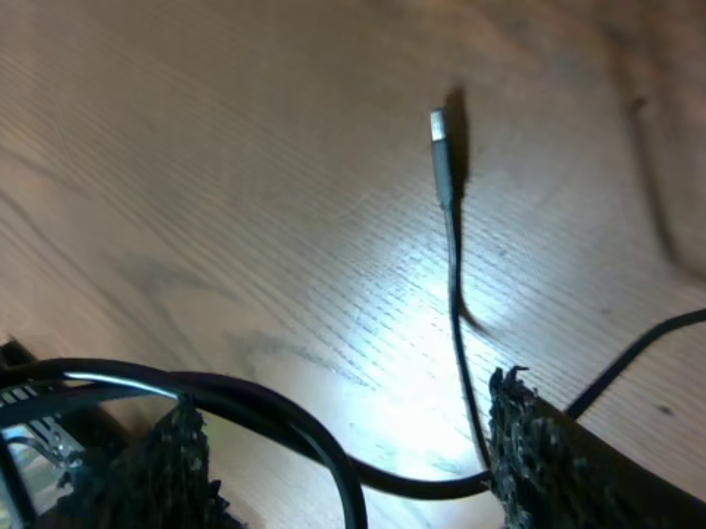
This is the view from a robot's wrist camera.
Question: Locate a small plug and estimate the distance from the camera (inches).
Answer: column 443, row 147, 8.5 inches

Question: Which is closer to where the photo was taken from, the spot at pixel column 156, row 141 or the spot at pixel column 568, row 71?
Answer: spot at pixel column 568, row 71

